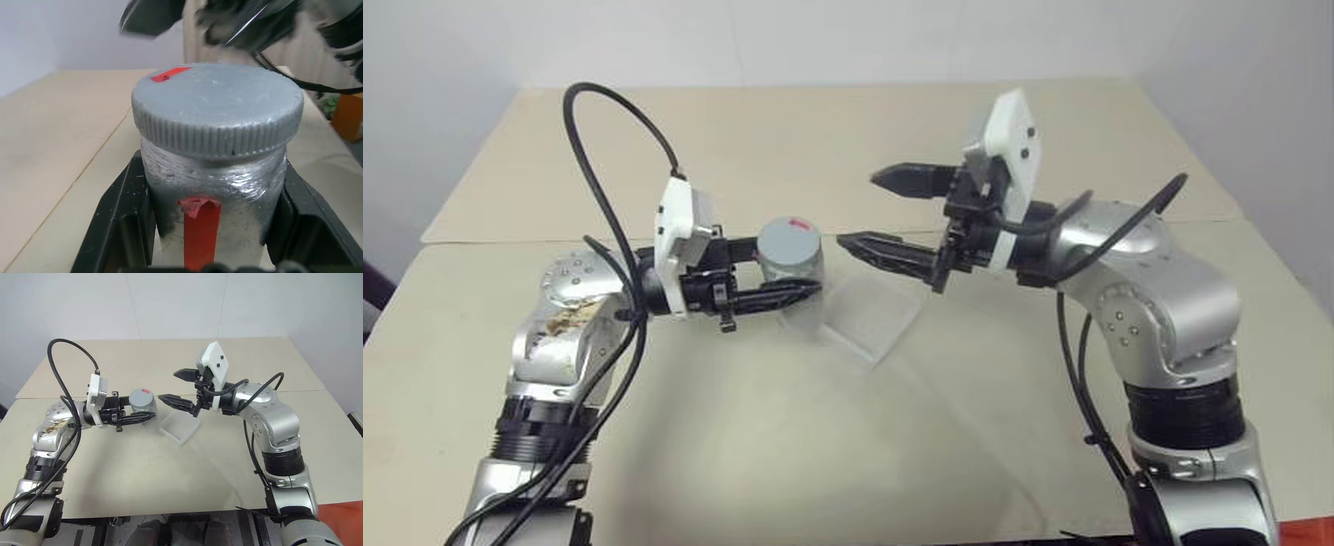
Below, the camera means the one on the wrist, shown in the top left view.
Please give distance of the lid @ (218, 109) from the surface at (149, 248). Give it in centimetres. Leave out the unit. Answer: 4.7
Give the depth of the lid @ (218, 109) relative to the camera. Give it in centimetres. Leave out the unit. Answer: 5.4
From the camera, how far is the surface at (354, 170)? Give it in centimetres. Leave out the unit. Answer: 29.9
